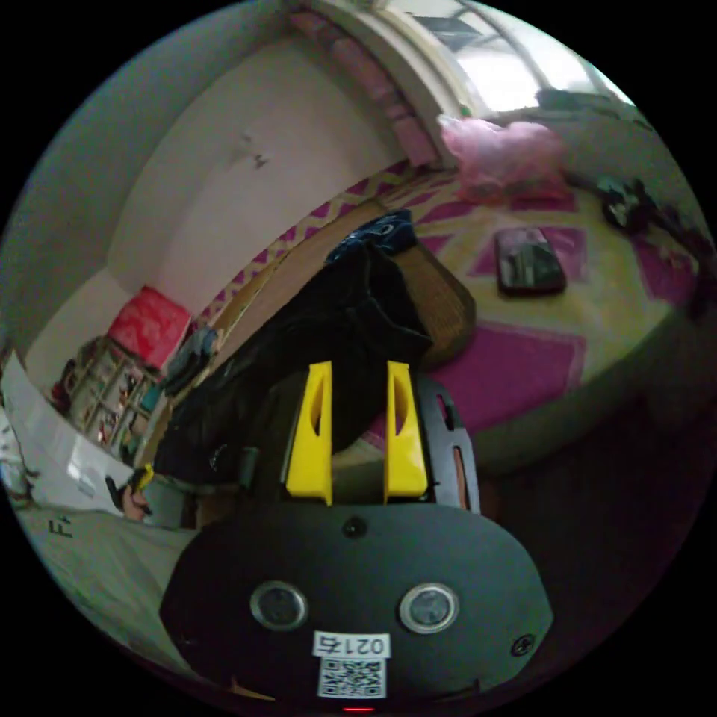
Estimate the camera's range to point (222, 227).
233.5 cm.
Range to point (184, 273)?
278.7 cm.
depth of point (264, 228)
242.9 cm.
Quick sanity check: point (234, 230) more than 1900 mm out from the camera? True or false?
True.
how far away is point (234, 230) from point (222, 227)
20.6 cm.
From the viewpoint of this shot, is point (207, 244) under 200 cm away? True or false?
False.
